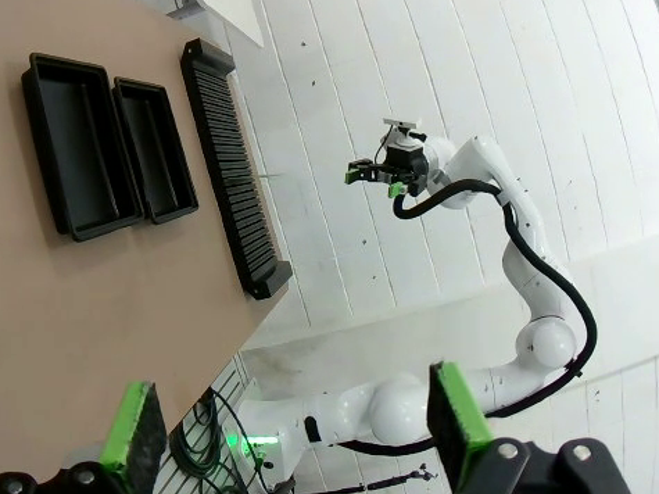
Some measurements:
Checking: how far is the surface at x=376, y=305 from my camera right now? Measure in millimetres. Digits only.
2097
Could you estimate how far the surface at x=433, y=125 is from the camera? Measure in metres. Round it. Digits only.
1.95
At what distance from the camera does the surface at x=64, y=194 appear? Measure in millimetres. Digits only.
422
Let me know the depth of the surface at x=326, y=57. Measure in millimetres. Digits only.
1984
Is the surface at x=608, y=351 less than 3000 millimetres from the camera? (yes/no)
yes
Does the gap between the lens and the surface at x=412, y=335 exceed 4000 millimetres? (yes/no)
no
